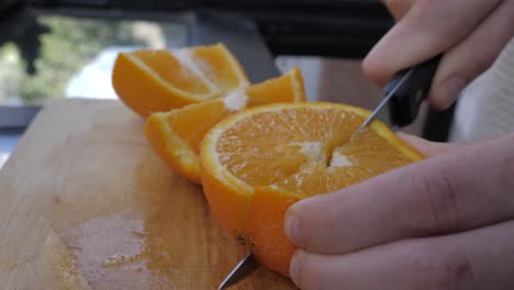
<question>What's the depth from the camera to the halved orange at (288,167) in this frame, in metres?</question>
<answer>0.266 m.</answer>
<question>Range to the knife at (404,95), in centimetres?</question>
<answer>29.1 cm.</answer>
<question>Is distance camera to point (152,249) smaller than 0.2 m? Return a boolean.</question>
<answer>False</answer>
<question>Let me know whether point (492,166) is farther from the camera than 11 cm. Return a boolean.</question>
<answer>True</answer>
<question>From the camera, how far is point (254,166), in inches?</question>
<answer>10.6 in.</answer>
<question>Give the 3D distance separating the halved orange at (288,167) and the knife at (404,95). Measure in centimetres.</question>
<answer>5.8 cm.</answer>
